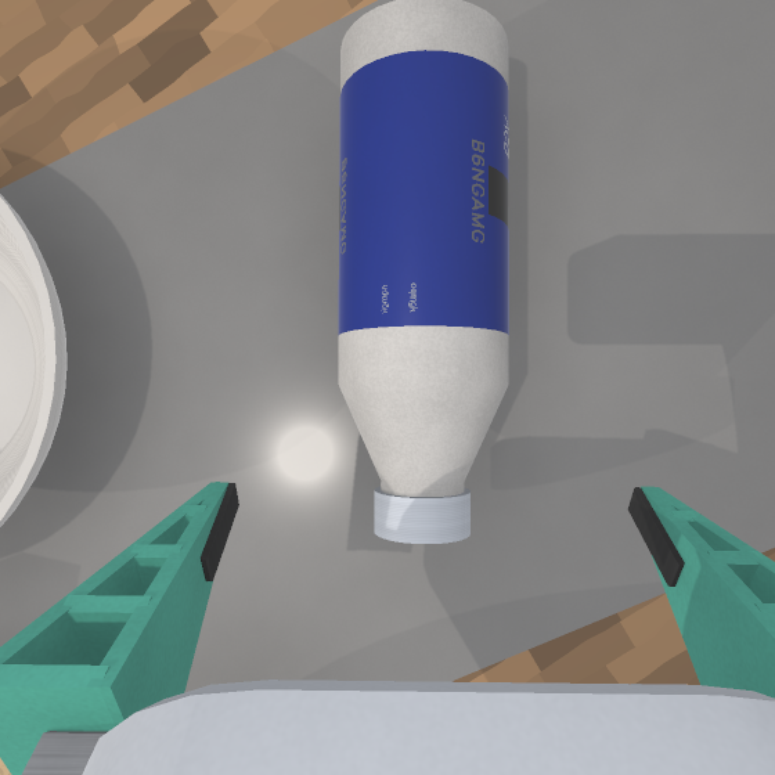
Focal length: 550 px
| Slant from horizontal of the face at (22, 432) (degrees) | 36 deg |
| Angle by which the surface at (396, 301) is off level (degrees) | 14 deg |
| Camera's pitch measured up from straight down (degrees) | 5 deg |
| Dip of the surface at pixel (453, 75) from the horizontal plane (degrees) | 18 deg |
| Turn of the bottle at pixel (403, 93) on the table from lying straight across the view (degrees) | 90 deg |
